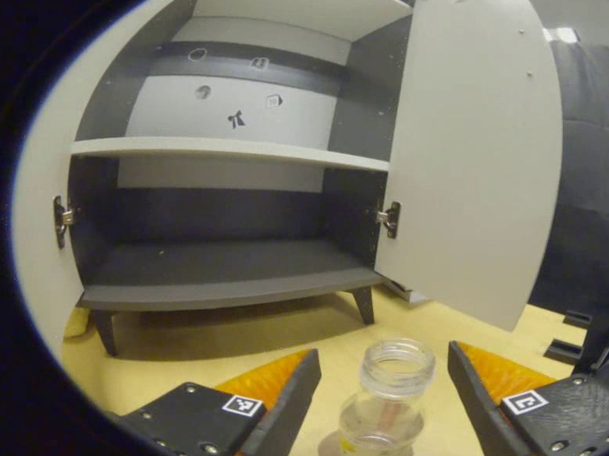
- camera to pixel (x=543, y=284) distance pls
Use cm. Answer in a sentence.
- Pixel (x=543, y=284) sits 57.2 cm from the camera.
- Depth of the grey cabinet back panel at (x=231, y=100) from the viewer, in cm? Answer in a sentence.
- The camera is separated from the grey cabinet back panel at (x=231, y=100) by 49.8 cm.
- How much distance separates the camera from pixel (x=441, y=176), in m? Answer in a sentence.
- Pixel (x=441, y=176) sits 0.287 m from the camera.
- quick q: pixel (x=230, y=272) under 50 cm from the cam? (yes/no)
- yes
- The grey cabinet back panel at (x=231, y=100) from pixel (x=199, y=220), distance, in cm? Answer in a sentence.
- The direct distance between the grey cabinet back panel at (x=231, y=100) and pixel (x=199, y=220) works out to 31.5 cm.
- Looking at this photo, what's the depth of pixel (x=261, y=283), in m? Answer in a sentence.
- From the viewpoint of this photo, pixel (x=261, y=283) is 0.368 m away.
